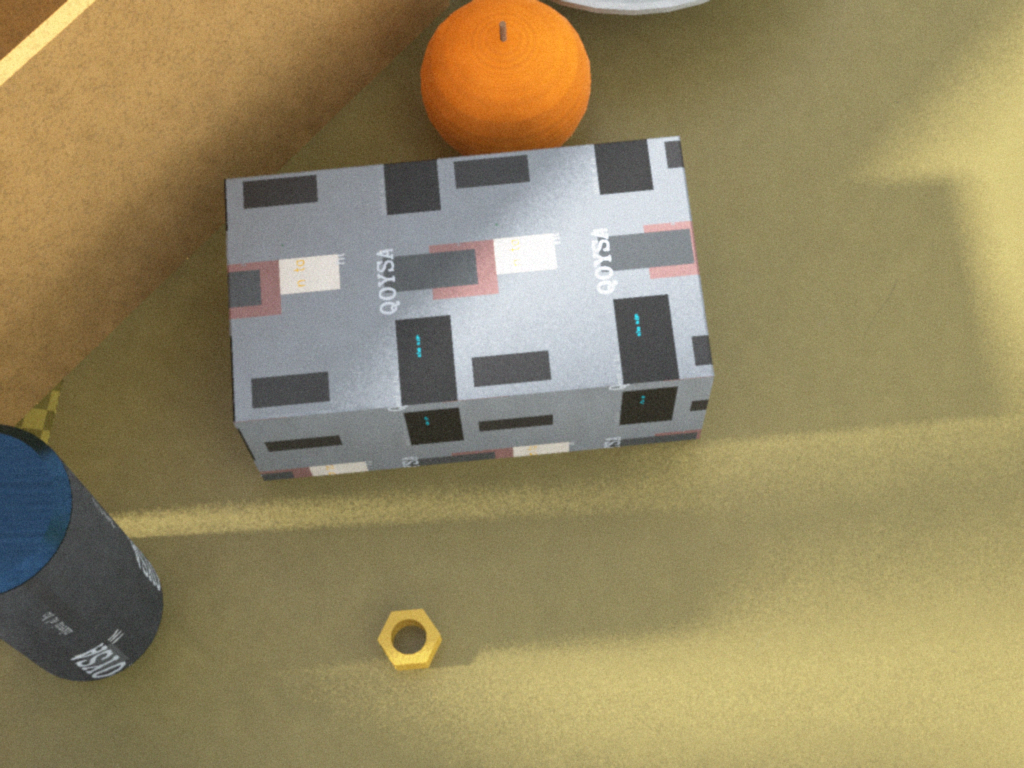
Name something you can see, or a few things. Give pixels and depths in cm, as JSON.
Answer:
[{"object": "can", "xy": [68, 570], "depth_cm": 51.8}]

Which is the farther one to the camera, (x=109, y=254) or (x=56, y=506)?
(x=109, y=254)

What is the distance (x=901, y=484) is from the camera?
638mm

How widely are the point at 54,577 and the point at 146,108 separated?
0.166 metres

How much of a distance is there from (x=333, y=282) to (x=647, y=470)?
13.8 centimetres

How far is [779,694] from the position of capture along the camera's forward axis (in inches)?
24.11

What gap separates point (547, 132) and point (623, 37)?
0.266 feet

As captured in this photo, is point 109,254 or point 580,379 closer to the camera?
point 580,379

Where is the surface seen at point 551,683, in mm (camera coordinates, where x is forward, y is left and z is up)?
(616, -14, -106)

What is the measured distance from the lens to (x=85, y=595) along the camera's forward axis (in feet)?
1.773

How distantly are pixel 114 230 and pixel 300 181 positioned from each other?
0.227ft

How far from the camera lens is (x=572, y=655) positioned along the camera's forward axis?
61.9cm

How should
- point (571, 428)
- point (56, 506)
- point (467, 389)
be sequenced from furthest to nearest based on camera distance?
point (571, 428), point (467, 389), point (56, 506)

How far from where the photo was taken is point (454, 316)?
59.3 cm

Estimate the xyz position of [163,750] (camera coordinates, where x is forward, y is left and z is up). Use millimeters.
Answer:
(611, 123, -129)

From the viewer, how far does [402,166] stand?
0.614 metres

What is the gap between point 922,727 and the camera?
60.7cm

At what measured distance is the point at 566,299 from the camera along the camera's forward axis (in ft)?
1.950
